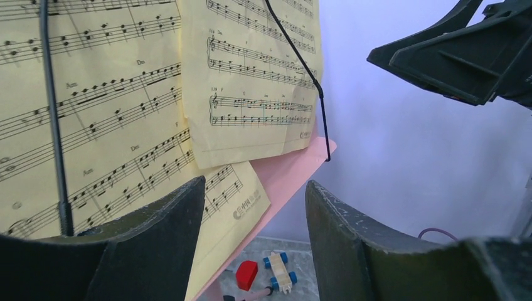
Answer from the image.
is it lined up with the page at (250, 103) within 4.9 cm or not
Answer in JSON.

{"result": true}

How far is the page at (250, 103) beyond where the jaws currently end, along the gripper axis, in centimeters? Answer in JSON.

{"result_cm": 9.7}

